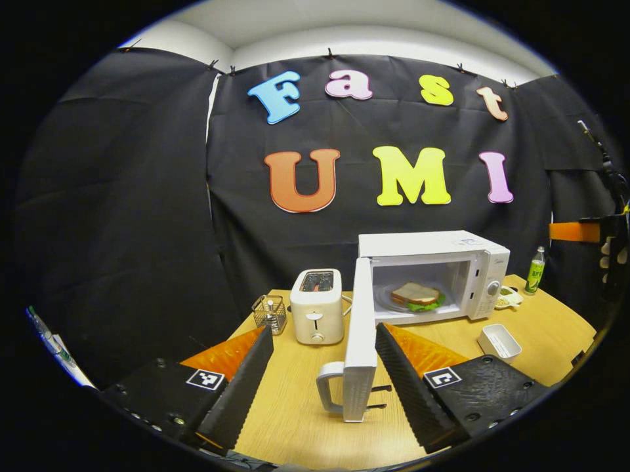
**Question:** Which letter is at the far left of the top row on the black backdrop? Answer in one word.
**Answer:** F

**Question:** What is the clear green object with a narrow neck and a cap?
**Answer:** It is a bottle.

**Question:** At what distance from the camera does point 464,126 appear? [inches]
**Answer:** About 27.7 in

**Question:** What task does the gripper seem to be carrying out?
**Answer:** It seems to be opening or closing the microwave door.

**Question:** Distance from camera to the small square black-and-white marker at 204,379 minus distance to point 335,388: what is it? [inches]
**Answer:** About -9.7 in

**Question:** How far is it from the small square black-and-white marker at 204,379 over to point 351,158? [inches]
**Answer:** About 35.4 in

